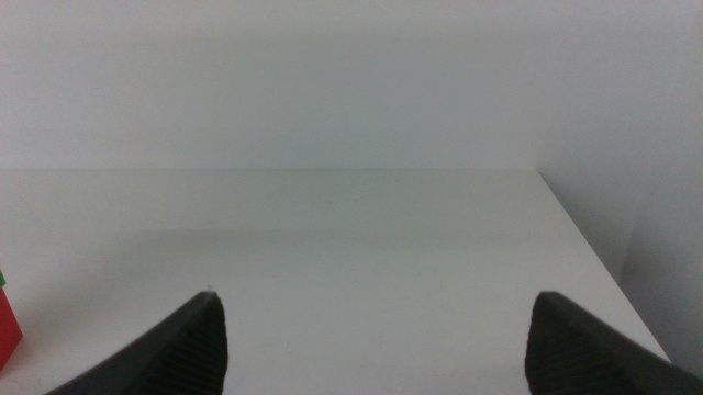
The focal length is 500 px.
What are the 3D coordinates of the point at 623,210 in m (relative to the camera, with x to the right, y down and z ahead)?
(0.370, 0.013, 0.661)

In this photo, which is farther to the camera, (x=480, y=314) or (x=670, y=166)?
(x=670, y=166)

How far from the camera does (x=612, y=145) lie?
2.043 ft

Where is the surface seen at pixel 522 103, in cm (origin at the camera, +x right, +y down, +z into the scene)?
(21.6, -11.7, 60.5)

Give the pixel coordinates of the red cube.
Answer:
[8,328]

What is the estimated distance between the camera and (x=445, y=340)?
369 mm

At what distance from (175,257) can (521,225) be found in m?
0.350

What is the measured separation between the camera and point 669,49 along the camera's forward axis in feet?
1.864

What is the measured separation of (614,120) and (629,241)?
0.594 feet

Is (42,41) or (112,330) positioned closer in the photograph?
(112,330)

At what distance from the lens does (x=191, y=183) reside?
0.622 meters

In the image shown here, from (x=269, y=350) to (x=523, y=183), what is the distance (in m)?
0.388

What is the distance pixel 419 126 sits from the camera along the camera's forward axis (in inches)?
24.53

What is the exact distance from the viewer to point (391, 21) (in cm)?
56.7

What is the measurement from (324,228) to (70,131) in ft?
1.232

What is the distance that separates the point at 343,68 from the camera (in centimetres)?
59.4

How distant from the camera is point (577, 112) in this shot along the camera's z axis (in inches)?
23.88

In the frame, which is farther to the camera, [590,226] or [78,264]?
[590,226]
